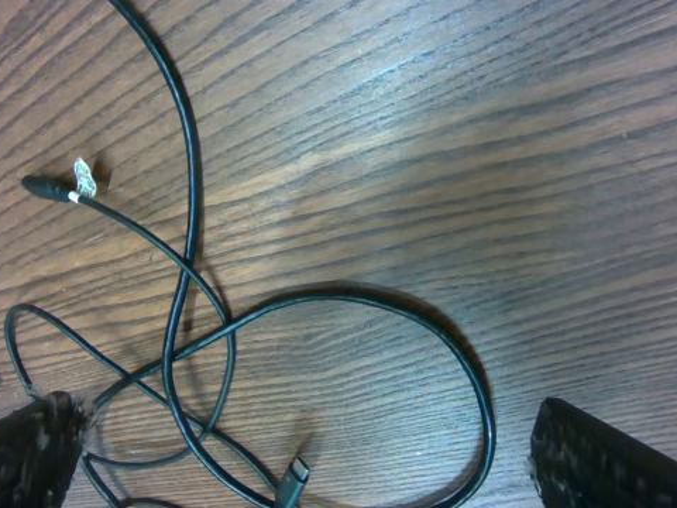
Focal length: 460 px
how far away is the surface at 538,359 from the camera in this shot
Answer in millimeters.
187 millimeters
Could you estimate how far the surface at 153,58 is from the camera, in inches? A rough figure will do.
7 inches
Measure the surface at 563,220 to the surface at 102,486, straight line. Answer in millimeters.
283 millimeters
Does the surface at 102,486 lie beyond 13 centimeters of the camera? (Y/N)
Y
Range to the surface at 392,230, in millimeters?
183 millimeters
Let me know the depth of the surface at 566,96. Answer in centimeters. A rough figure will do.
16 centimeters
